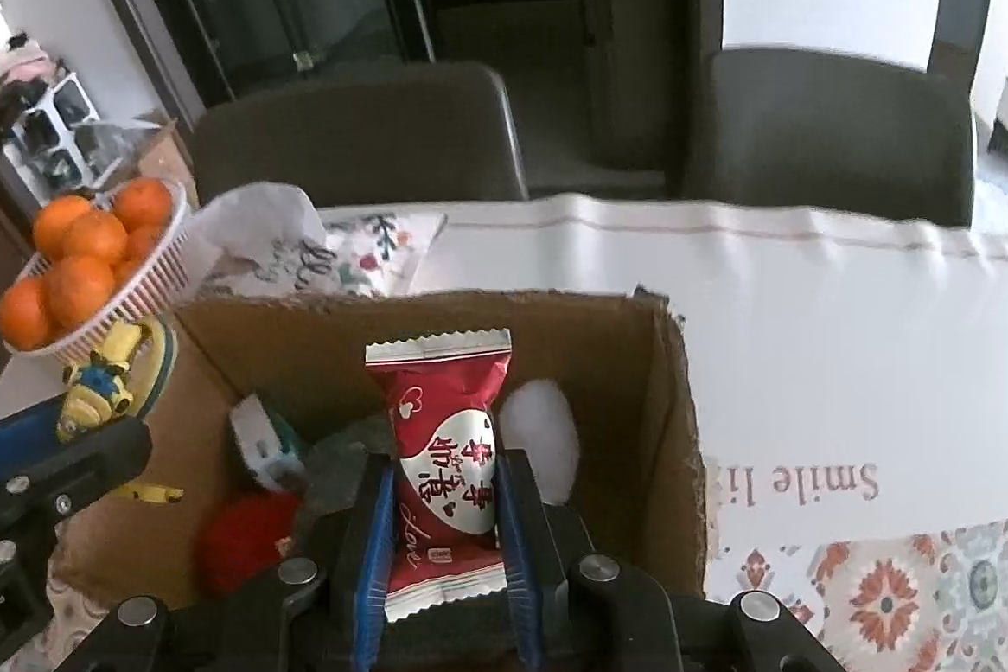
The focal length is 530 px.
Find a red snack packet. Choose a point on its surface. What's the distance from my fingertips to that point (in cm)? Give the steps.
Where the fingertips would meet: pixel (448, 477), depth ≈ 12.9 cm
Red snack packet: pixel (443, 384), depth ≈ 12.0 cm
Ahead = object depth − fingertip depth = 12.0 − 12.9 = -0.9 cm
Right of the fingertips ≈ -0.1 cm
Down from the fingertips ≈ -2.4 cm
Distance = √(ahead² + right² + down²) = √((-0.9)² + (-0.1)² + (-2.4)²) = 2.6 cm
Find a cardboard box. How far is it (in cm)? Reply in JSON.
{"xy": [615, 353], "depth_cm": 20.9}
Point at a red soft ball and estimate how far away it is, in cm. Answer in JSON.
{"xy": [245, 536], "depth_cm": 23.9}
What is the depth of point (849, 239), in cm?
36.2
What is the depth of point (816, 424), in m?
0.28
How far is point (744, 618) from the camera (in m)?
0.06
